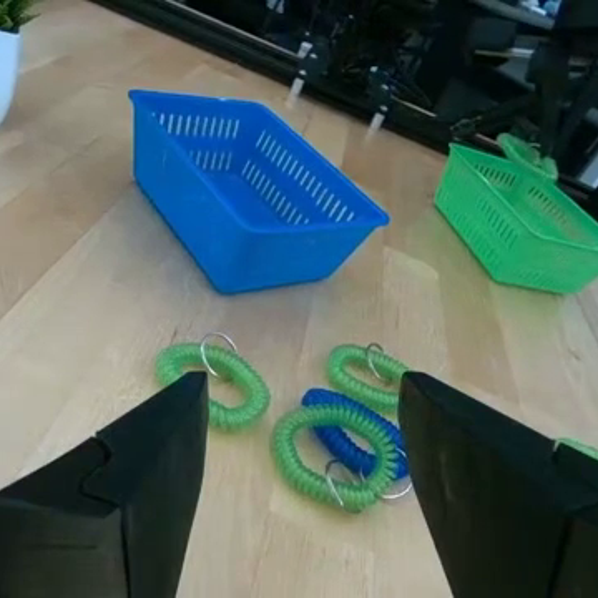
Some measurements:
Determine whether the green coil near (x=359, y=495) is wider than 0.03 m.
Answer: yes
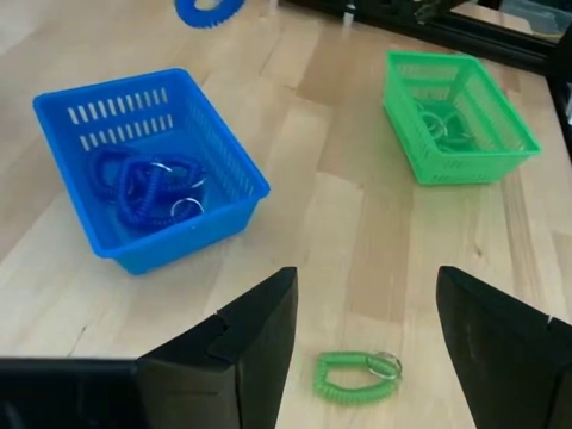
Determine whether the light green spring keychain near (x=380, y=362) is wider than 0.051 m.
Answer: no
